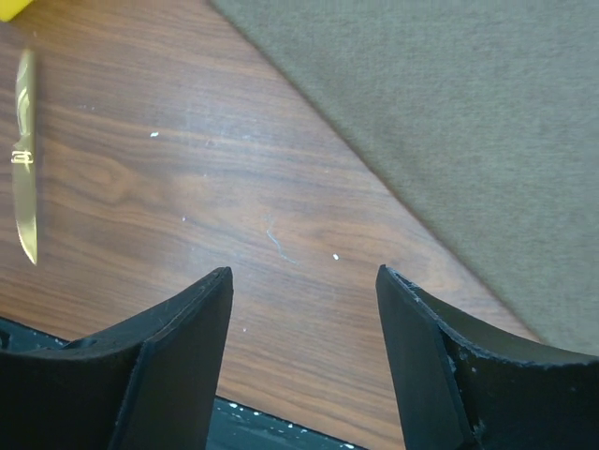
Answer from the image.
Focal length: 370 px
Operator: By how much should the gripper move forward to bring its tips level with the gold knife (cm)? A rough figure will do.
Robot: 22 cm
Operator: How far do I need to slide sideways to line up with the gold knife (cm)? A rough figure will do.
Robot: 30 cm to the left
